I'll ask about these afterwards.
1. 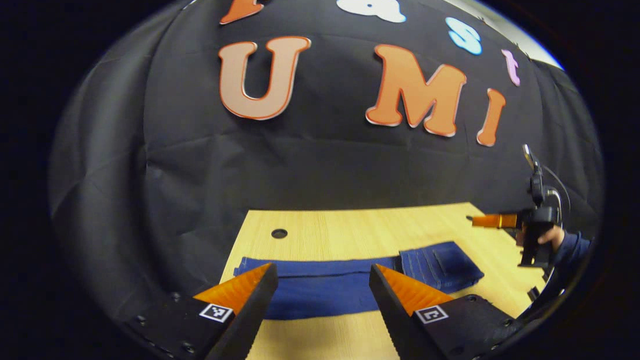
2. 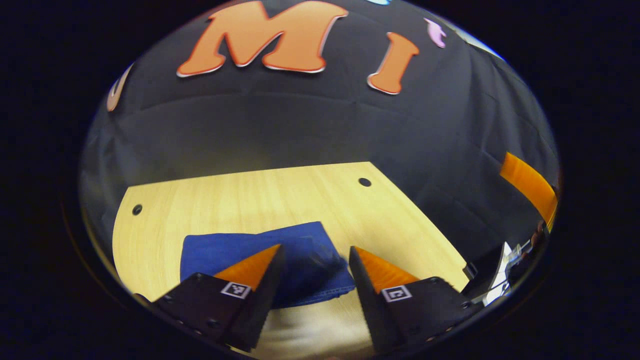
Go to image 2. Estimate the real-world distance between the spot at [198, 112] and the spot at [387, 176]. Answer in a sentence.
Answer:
The Euclidean distance from the spot at [198, 112] to the spot at [387, 176] measures 744 mm.
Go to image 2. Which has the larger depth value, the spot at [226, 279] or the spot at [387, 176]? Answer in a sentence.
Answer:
Between the spot at [226, 279] and the spot at [387, 176], the more distant from the lens is the spot at [387, 176].
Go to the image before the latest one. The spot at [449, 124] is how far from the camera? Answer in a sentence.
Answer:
The spot at [449, 124] sits 495 mm from the camera.
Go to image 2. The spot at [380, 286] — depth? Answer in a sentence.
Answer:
The z-distance from the camera to the spot at [380, 286] is 72 mm.
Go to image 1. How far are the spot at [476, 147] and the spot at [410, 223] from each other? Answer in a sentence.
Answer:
Measured in 3D, the distance from the spot at [476, 147] to the spot at [410, 223] is 459 mm.
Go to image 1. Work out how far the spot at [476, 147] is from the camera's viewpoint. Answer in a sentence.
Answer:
The spot at [476, 147] lies at roughly 543 mm from the camera.
